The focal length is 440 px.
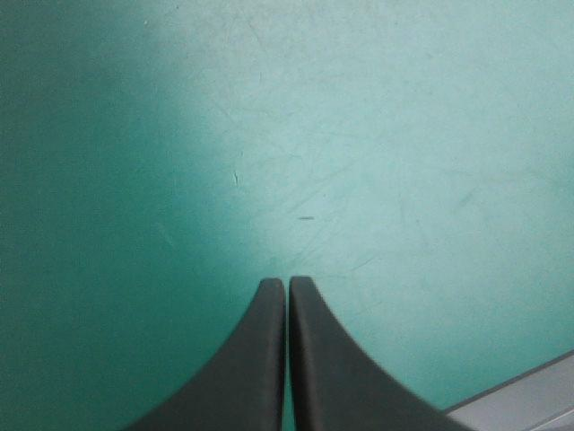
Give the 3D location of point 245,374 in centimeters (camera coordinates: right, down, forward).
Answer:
(-0.6, 3.0, 7.3)

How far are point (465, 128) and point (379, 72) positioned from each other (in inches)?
2.48

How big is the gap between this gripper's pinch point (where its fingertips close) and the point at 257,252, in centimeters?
13.9

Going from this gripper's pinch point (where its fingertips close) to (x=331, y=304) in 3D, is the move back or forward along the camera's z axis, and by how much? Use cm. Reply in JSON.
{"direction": "forward", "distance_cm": 13.1}

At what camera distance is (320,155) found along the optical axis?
26.9 cm

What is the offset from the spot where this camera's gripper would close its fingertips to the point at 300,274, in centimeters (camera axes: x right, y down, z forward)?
(0.8, 1.5, 13.5)

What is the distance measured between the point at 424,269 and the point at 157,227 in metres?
0.16

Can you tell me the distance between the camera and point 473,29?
285mm

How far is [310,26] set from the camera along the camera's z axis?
0.939ft

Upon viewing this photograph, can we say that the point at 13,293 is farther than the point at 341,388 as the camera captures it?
Yes

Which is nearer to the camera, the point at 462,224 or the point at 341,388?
the point at 341,388

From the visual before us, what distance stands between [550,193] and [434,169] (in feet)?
0.22

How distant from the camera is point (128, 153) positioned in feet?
0.89

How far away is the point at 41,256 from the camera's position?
25.8 centimetres

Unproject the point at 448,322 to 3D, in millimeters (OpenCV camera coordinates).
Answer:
(92, 72, 248)

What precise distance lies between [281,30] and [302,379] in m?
0.25

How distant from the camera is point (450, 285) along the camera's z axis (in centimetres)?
25.3

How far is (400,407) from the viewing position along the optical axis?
0.06 m

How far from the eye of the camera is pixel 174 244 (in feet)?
0.85

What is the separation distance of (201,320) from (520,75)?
0.24 metres

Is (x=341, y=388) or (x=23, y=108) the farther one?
(x=23, y=108)

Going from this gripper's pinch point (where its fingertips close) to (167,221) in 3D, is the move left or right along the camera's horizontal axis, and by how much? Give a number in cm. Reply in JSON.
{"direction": "left", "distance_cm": 7.0}

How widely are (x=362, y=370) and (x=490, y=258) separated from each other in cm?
21.0

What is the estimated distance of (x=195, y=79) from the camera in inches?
11.02

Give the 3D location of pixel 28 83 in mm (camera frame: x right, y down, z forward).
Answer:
(-159, -69, 280)
